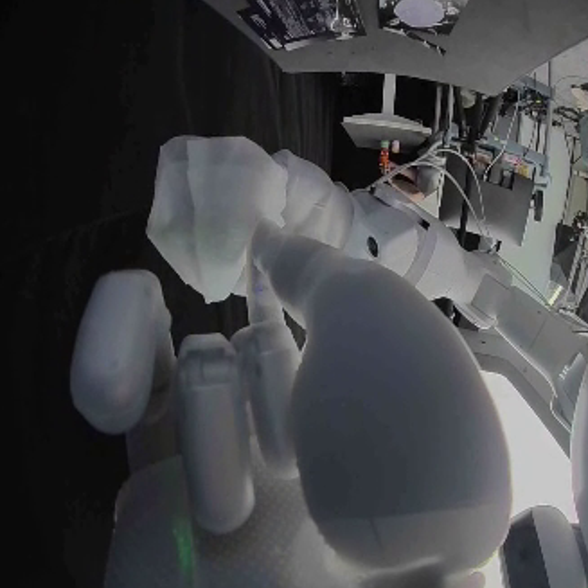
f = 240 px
### Which is the closer of the two, the point at <160, 72> or the point at <490, 169>?
(a) the point at <160, 72>
(b) the point at <490, 169>
a

### Find which of the point at <513, 178> and the point at <346, 47> lies farther from the camera.
(a) the point at <346, 47>
(b) the point at <513, 178>
b

### I want to know how far the point at <207, 103> is from the camera.
(a) 78.9 cm
(b) 51.9 cm
a

### How far from the camera would you say the point at <495, 171> is?
(a) 65.5 cm
(b) 25.2 cm
(c) 105.5 cm
(d) 40.7 cm
c

### How far from the camera would you say the point at <488, 294> is?
(a) 35.6 cm
(b) 20.9 cm
a

### Estimate how far the point at <495, 171> lies from the point at <513, 178> in the physical scene.
(a) 20.7 cm
(b) 12.1 cm
b

